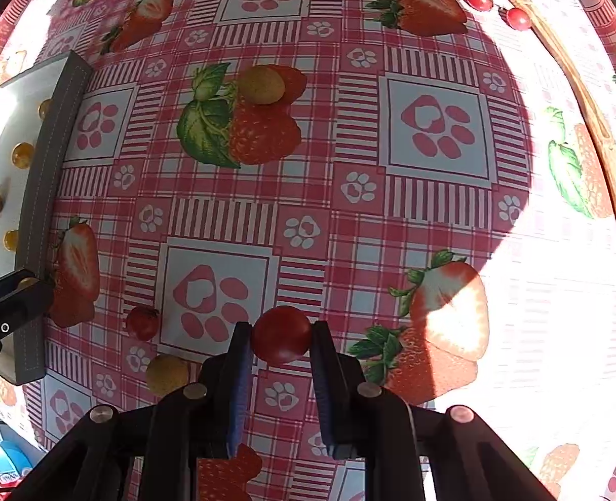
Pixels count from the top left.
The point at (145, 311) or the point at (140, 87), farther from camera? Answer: the point at (140, 87)
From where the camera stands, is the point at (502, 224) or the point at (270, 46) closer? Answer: the point at (502, 224)
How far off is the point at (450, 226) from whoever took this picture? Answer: about 0.164 m
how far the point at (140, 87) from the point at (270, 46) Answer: about 0.106 m
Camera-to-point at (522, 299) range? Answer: about 0.156 m
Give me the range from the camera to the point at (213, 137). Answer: about 0.182 m
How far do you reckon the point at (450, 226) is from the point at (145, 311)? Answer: about 0.183 m
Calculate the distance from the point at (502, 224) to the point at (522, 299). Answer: about 0.047 m
